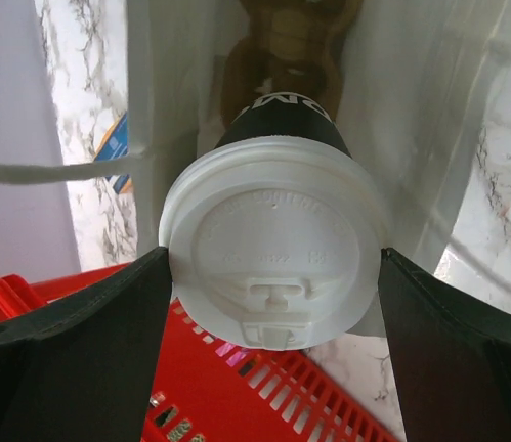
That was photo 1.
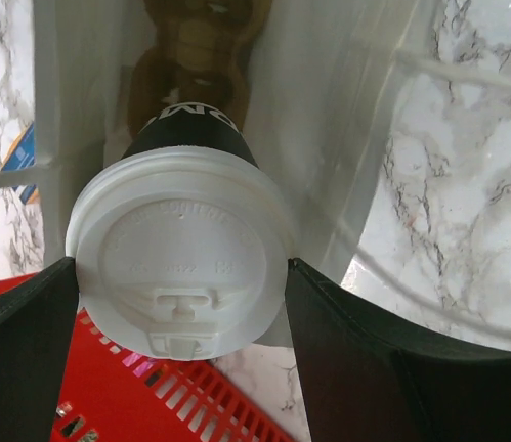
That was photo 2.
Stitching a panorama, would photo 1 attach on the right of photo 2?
no
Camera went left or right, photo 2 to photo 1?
left
